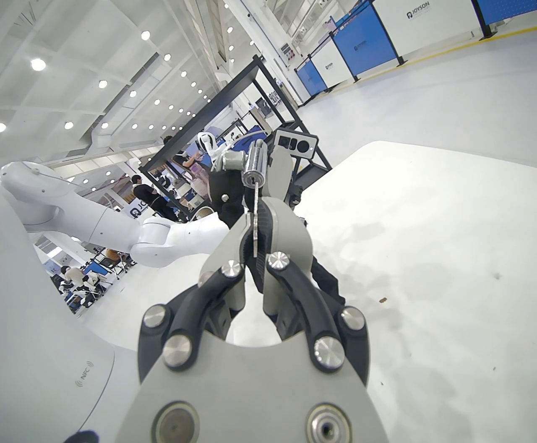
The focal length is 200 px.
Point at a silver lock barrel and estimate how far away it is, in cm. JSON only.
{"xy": [254, 173], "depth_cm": 15.3}
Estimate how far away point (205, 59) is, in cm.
596.7
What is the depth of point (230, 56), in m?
6.094
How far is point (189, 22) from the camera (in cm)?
451.1
